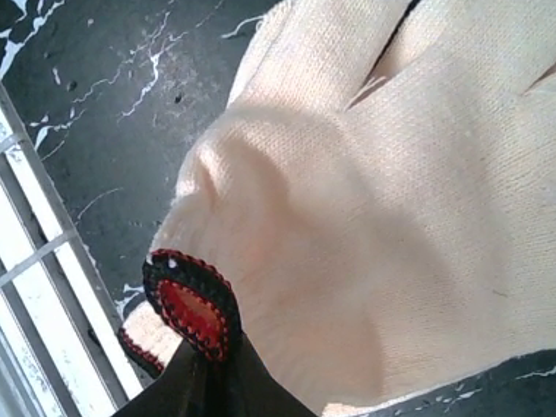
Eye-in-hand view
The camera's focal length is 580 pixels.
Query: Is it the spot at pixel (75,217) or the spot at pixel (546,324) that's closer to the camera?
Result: spot at pixel (546,324)
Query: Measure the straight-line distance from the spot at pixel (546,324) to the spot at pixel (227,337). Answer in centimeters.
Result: 11.0
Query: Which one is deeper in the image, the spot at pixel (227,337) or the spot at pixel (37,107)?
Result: spot at pixel (37,107)
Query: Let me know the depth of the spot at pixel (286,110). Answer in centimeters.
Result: 18.7
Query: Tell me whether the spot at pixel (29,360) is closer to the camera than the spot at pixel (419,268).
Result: No
